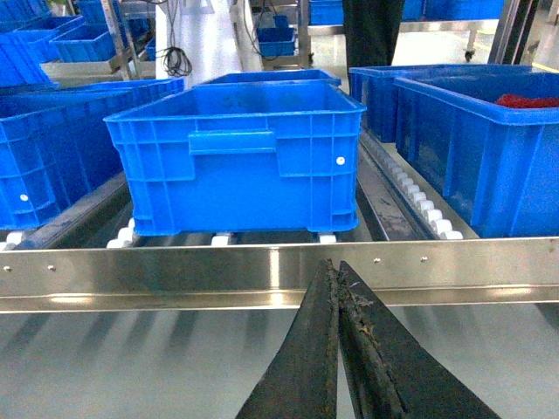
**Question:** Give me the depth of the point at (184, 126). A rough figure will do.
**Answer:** 0.41 meters

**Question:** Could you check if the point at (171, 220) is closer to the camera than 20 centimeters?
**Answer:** nope

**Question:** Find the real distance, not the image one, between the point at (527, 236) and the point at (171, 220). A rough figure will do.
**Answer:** 0.47 meters

